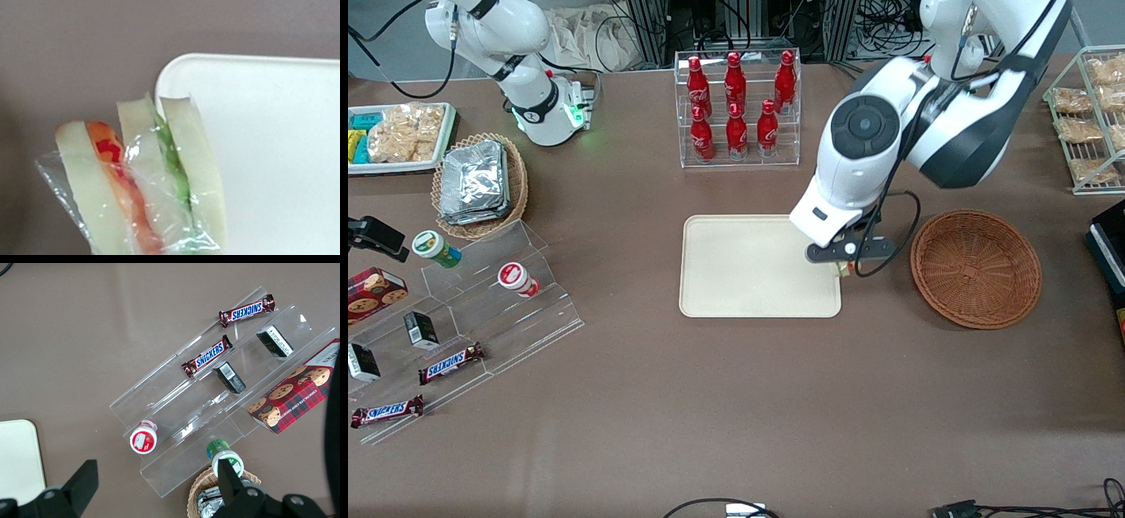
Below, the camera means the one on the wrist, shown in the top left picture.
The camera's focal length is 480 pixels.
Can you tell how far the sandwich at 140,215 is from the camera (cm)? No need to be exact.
~16 cm
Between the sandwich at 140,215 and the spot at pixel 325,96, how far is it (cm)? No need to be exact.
~30 cm
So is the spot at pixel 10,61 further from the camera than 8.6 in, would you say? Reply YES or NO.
YES
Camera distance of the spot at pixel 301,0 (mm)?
~404 mm
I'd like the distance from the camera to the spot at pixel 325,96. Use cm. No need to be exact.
~41 cm
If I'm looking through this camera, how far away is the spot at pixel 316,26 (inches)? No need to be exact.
~16 in
